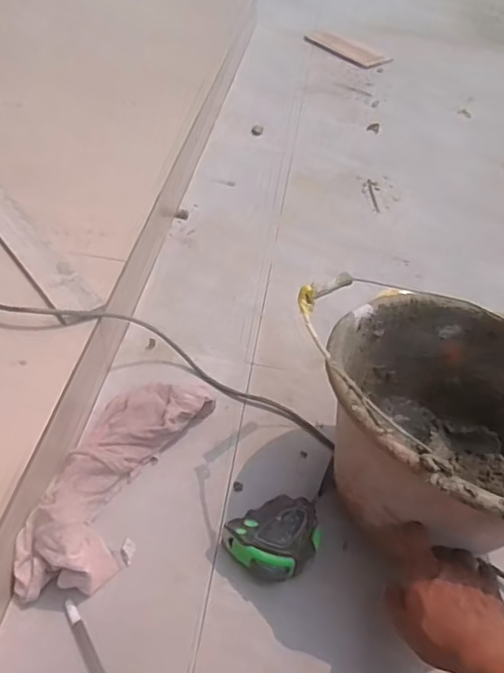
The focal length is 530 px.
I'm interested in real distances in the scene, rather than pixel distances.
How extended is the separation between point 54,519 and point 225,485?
19.9cm

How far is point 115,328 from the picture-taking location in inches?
30.13

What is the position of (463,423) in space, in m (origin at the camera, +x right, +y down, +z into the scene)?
(0.258, 0.106, 0.651)

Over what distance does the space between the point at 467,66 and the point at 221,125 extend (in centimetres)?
82.5

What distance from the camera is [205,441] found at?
0.674 metres

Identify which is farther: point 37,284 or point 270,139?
point 270,139

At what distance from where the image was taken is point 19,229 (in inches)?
29.40

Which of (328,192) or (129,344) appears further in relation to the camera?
(328,192)

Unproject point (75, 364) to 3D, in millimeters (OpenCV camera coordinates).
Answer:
(-203, 33, 614)

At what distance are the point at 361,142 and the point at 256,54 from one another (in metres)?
0.446

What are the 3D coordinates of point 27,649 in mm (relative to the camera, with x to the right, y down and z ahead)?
(-212, 294, 504)

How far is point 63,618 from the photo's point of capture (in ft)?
1.714

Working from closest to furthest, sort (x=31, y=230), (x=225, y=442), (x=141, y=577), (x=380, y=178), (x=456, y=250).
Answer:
(x=141, y=577)
(x=225, y=442)
(x=31, y=230)
(x=456, y=250)
(x=380, y=178)

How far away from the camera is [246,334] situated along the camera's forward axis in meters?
0.802

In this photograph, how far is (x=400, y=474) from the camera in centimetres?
45.7

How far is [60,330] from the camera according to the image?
63.6cm

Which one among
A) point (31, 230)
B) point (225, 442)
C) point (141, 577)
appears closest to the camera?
point (141, 577)

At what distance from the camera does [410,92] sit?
1.389 meters

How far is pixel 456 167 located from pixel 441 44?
0.716m

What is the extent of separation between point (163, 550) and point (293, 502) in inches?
5.91

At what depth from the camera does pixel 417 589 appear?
458 millimetres

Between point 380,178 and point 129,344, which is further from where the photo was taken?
point 380,178

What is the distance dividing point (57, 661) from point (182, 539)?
15.8cm
